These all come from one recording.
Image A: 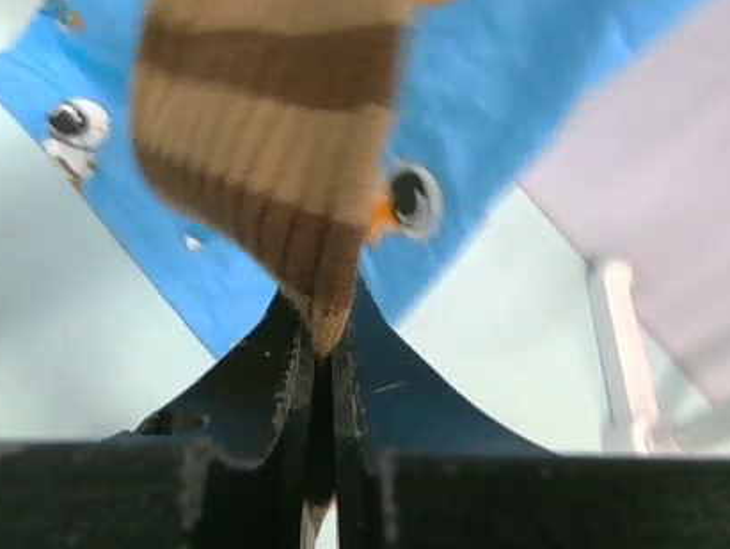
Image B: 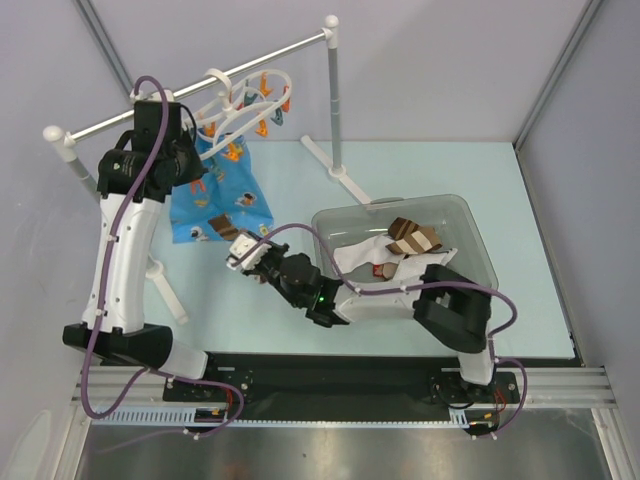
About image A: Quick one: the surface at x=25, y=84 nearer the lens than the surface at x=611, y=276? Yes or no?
yes
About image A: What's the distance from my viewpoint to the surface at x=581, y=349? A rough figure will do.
Maybe 0.60 meters.
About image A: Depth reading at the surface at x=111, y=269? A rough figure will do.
About 0.36 meters from the camera.
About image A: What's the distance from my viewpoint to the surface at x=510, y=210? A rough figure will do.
Roughly 0.65 meters.
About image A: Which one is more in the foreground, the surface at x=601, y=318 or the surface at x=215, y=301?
Pretty sure it's the surface at x=215, y=301.
